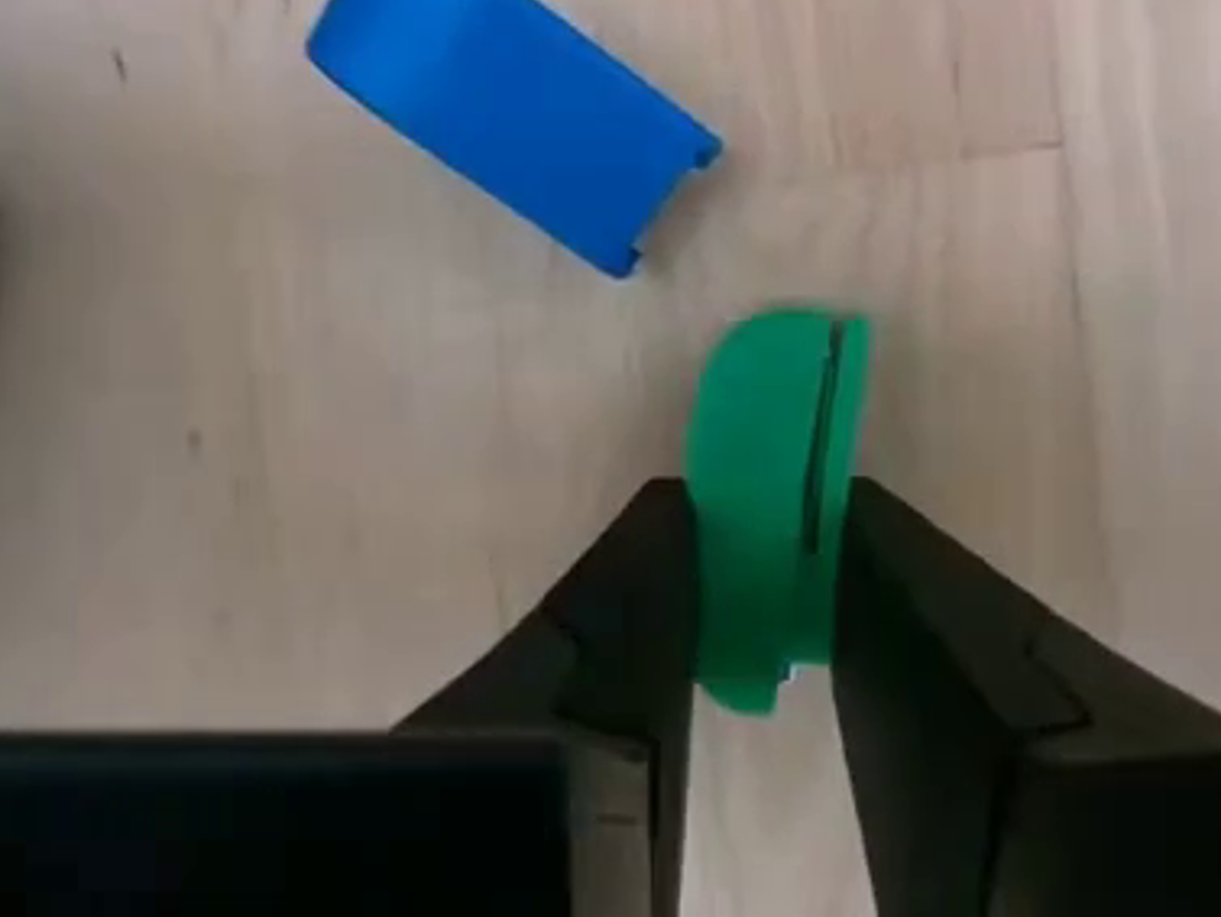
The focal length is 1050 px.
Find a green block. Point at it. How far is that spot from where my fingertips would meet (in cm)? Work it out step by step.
Where the fingertips would meet: at (754, 528), depth ≈ 11.0 cm
Green block: at (765, 503), depth ≈ 9.7 cm
Forward = object depth - fingertip depth = 9.7 - 11.0 = -1.3 cm
Right of the fingertips ≈ 0.0 cm
Down from the fingertips ≈ -0.4 cm
Distance = √(forward² + right² + down²) = √((-1.3)² + 0.0² + (-0.4)²) = 1.4 cm
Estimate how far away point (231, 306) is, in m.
0.13
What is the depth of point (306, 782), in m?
0.04
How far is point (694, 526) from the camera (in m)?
0.10
